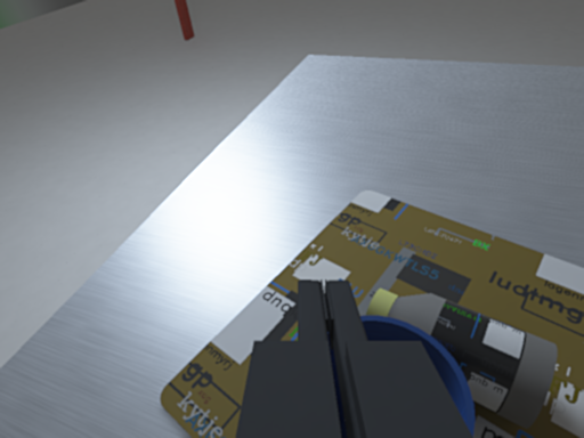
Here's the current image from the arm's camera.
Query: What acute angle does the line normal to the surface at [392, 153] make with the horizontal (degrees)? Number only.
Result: 90
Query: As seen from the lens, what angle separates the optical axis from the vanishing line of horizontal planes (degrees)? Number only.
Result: 41
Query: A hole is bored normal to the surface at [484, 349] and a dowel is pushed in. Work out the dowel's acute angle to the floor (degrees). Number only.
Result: 68
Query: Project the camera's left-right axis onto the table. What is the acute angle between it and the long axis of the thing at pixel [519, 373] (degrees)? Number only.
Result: 34
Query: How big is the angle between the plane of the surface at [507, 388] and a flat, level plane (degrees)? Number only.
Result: 54
